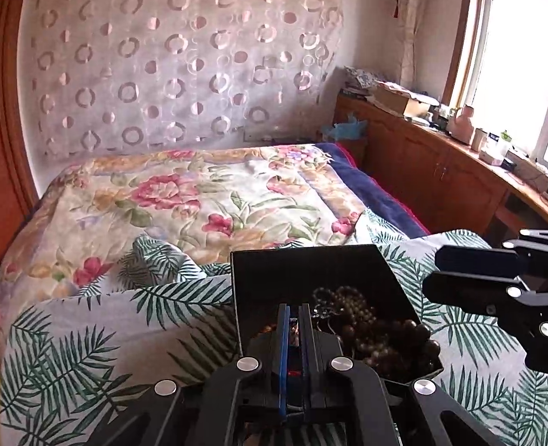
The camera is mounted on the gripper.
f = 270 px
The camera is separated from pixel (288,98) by 1.85 m.
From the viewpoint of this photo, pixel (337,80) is 1.90 m away.
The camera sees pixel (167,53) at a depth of 1.39 m.
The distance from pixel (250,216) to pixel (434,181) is 1.10 m.
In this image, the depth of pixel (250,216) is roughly 0.83 m.
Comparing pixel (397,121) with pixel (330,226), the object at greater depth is pixel (397,121).
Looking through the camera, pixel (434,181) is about 1.29 m away.
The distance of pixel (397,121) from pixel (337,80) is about 0.72 m.
